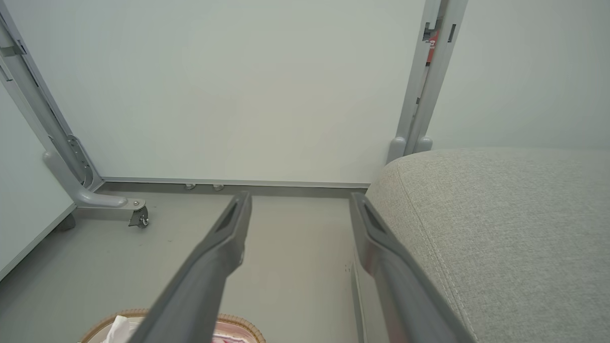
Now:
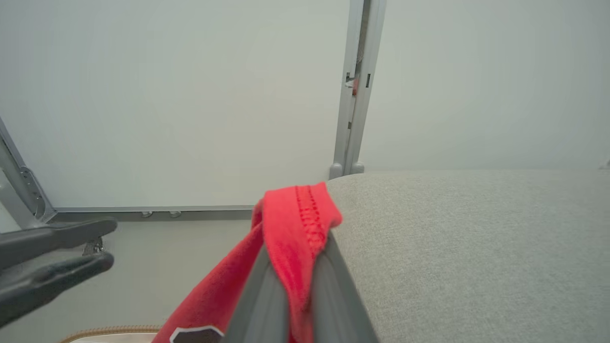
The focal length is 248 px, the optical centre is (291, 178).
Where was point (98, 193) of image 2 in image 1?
[143, 164]
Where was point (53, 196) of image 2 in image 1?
[100, 164]
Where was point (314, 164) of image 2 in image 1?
[373, 138]
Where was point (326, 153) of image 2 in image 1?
[388, 126]
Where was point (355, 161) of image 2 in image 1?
[422, 136]
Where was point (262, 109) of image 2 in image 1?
[318, 72]
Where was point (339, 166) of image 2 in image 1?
[402, 141]
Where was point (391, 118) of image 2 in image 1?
[475, 83]
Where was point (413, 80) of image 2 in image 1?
[510, 35]
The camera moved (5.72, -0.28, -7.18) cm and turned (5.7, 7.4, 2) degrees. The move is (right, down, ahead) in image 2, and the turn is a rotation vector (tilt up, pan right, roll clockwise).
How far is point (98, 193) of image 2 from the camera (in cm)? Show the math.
In image 1: (143, 164)
Lens distortion: small
Corrected for the turn = (143, 164) rotated by (-5.7, -7.4, -2) degrees = (96, 195)
Shift in x = 96 - 98 = -2 px, too small to triangulate
Estimated depth ≈ 74.9 cm
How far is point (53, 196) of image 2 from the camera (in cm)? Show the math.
In image 1: (100, 164)
Lens distortion: too large to triangulate
Estimated depth ≈ 73.8 cm
